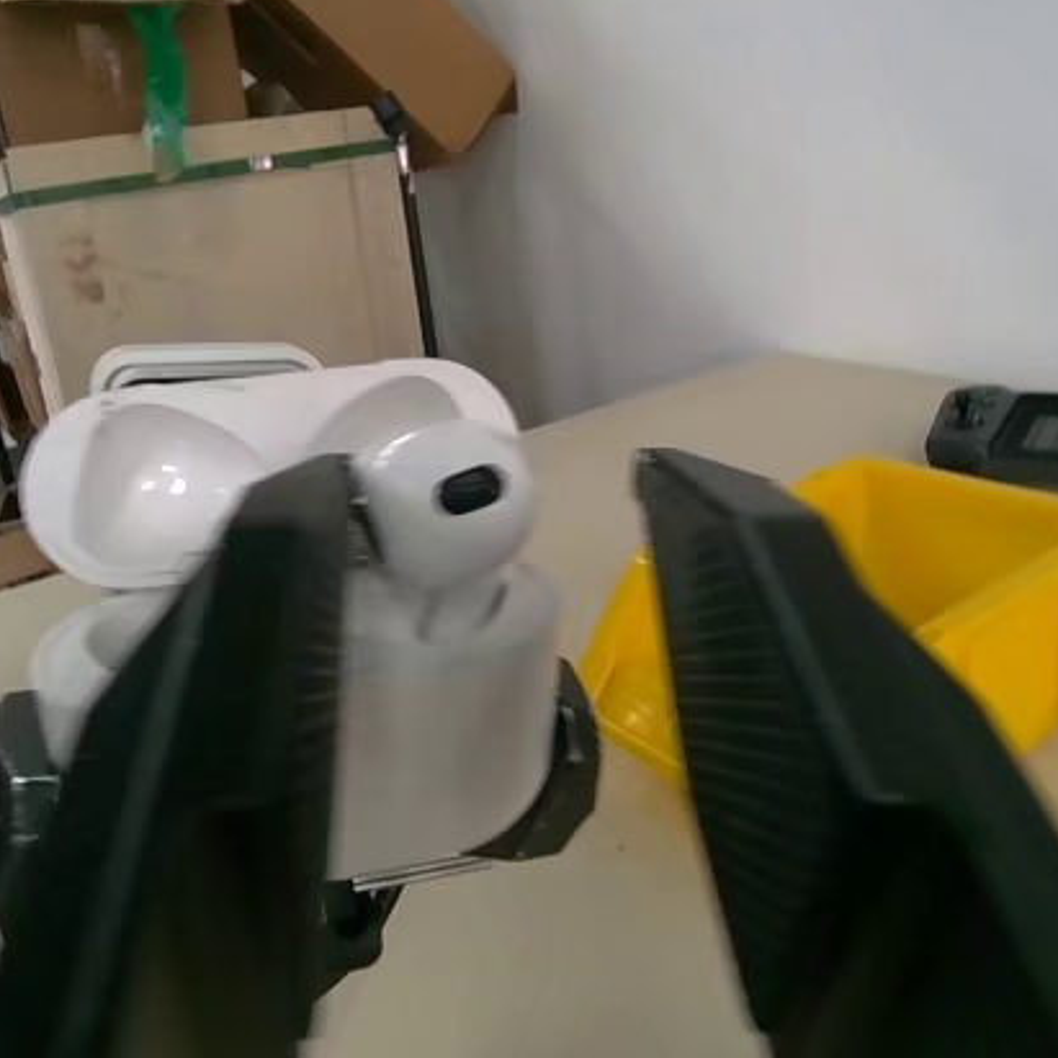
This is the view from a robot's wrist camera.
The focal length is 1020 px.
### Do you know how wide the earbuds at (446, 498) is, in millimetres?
Probably around 17 mm.

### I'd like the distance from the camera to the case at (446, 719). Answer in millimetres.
112 mm or so.

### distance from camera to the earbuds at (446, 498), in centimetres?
10.2 cm or so.

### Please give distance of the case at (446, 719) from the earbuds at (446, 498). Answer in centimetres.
I get 2.7 cm.

